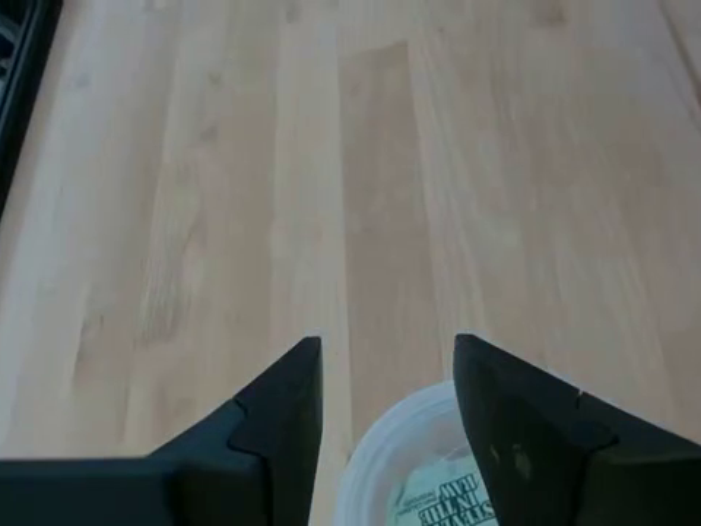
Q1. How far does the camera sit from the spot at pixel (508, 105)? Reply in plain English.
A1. In this image, the depth of the spot at pixel (508, 105) is roughly 0.273 metres.

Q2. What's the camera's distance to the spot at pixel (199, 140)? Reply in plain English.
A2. Along the camera's viewing axis, the spot at pixel (199, 140) is 0.345 metres out.

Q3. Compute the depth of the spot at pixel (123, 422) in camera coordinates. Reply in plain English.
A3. The z-distance from the camera to the spot at pixel (123, 422) is 0.276 metres.

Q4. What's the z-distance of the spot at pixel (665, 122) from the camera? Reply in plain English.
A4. Along the camera's viewing axis, the spot at pixel (665, 122) is 0.241 metres out.

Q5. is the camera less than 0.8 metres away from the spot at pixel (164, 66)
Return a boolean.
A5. true

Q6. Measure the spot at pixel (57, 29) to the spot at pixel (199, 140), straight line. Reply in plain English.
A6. The Euclidean distance from the spot at pixel (57, 29) to the spot at pixel (199, 140) measures 0.271 metres.

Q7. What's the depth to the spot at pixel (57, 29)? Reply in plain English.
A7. The z-distance from the camera to the spot at pixel (57, 29) is 0.473 metres.

